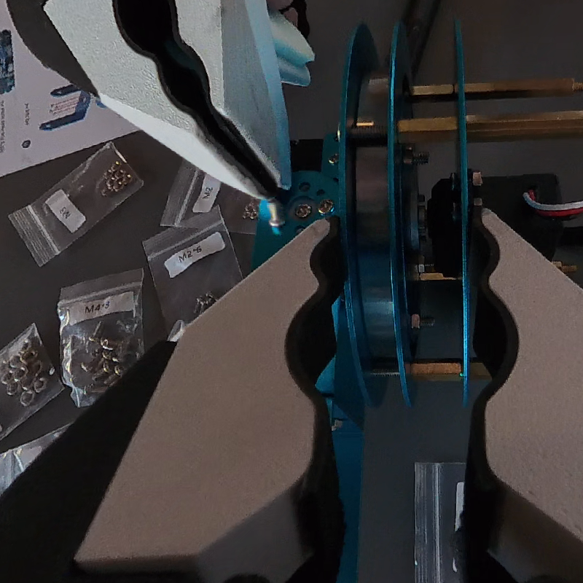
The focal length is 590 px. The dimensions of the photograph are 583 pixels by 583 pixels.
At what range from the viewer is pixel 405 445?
225mm

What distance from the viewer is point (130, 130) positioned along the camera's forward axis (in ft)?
1.104

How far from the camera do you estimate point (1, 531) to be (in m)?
0.076

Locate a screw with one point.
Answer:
[275, 216]

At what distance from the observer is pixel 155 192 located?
1.031ft

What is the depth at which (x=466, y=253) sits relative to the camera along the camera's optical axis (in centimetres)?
13.0

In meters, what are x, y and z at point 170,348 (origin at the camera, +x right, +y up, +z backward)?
(-0.018, -0.009, -0.099)

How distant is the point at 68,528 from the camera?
74mm

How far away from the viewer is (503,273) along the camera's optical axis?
4.07 inches

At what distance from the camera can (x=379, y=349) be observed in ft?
0.502
